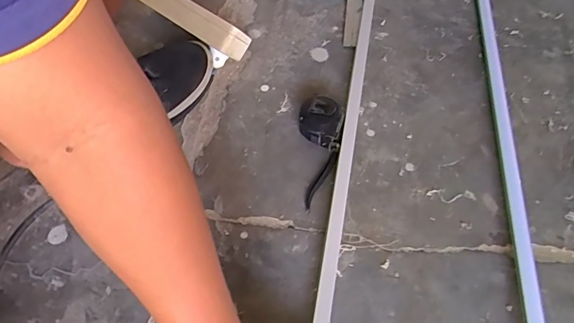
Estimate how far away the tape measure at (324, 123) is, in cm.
56.2
